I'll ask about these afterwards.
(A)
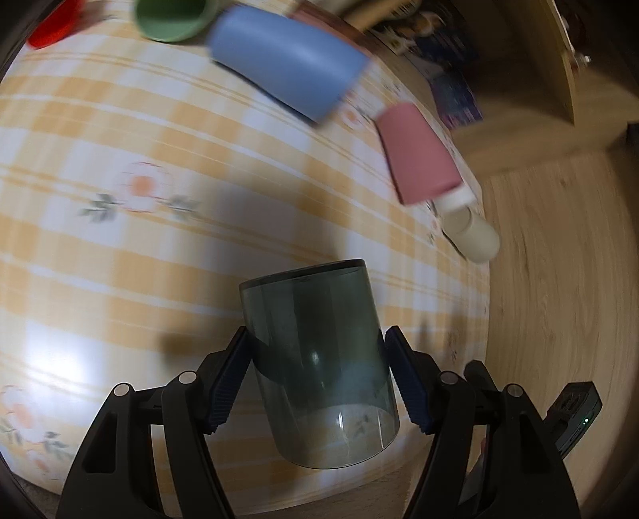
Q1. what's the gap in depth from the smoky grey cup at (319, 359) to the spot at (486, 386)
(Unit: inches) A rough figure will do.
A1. 2 inches

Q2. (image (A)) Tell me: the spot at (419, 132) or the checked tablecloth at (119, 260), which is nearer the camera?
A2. the checked tablecloth at (119, 260)

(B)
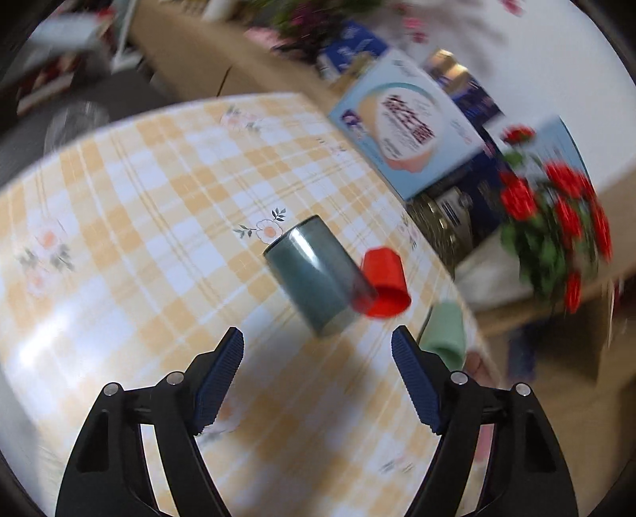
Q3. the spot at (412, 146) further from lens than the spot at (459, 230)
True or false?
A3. false

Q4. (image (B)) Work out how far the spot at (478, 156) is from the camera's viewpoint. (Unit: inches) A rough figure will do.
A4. 19 inches

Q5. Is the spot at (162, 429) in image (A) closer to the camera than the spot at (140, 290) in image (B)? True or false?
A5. true

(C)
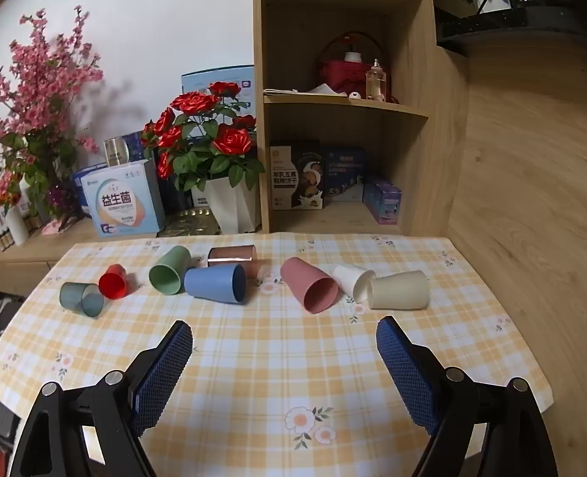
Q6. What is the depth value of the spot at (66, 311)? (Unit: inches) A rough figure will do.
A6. 16 inches

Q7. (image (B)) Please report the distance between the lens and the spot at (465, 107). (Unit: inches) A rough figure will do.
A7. 16 inches

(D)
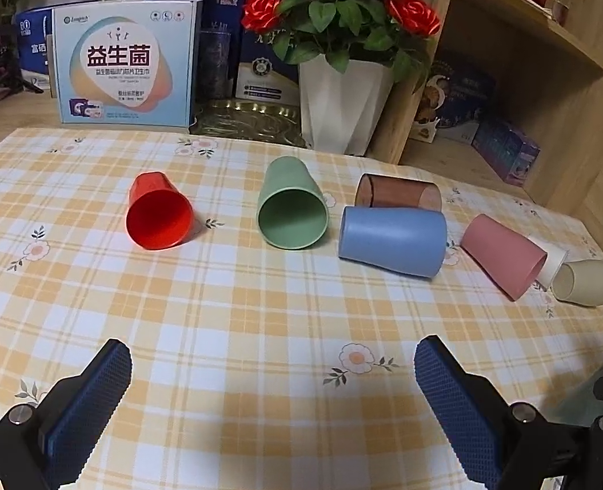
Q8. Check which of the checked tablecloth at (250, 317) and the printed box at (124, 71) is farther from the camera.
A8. the printed box

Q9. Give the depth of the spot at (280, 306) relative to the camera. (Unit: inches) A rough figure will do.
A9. 12 inches

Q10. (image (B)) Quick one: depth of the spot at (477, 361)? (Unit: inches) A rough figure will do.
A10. 12 inches

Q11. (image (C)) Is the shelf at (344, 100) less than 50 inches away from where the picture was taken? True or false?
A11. true

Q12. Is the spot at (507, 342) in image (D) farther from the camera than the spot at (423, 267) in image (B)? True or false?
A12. false

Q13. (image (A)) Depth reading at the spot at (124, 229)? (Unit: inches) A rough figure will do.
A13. 4 inches

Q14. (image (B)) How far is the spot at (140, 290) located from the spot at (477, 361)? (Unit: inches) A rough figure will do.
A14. 18 inches

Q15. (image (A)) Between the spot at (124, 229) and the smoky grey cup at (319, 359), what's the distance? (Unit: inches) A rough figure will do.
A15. 5 inches

